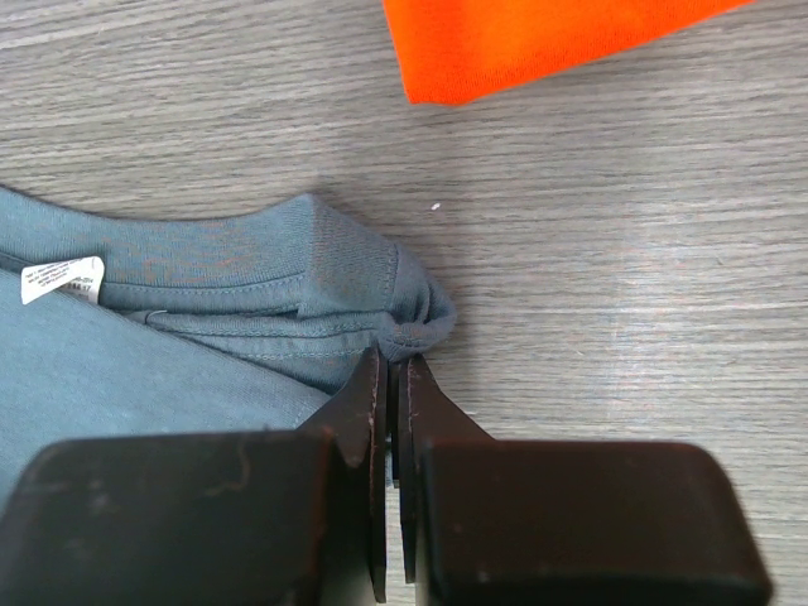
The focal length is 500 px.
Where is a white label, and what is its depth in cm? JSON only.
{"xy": [77, 277], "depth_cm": 15.9}
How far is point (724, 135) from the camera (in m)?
0.124
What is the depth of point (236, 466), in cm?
3.3
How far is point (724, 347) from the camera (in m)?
0.137
